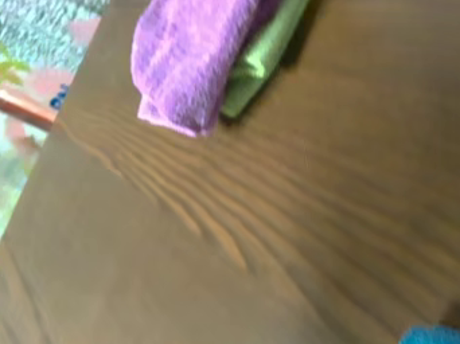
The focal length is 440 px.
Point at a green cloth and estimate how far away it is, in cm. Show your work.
Location: (253, 69)
Edge pixels: (251, 44), (277, 64)
Size in pixels = √((277 - 251)² + (64 - 44)²) = 33 px
True size ≈ 2.2 cm
Distance = focal length · true size / size in pixels = 440 · 2.2 / 33 = 29.3 cm
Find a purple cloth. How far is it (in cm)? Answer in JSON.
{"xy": [194, 30], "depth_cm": 32.0}
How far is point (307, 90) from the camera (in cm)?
30.2
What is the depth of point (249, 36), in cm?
30.1
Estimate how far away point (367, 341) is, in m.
0.221
